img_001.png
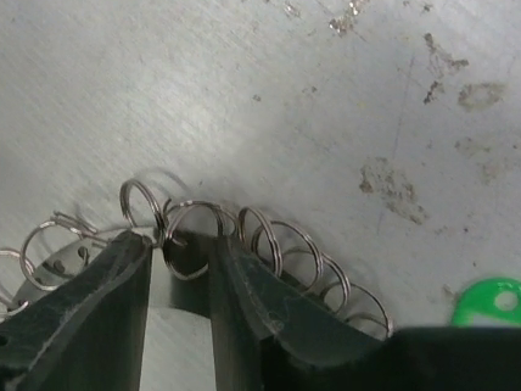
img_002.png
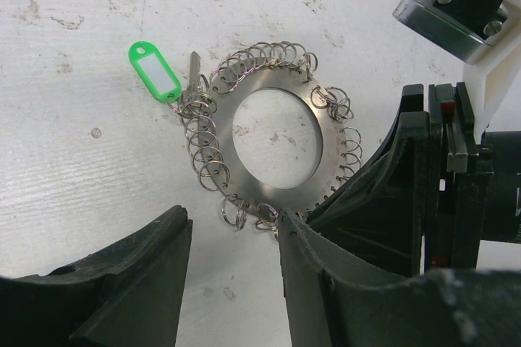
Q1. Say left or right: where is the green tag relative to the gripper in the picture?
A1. left

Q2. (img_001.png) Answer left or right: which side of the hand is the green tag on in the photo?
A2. right

